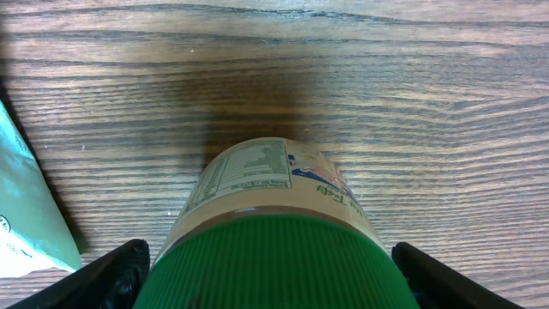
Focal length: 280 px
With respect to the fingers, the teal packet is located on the left.
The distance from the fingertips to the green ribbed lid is 4.5 cm.
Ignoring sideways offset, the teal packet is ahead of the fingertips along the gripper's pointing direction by 1.2 cm.
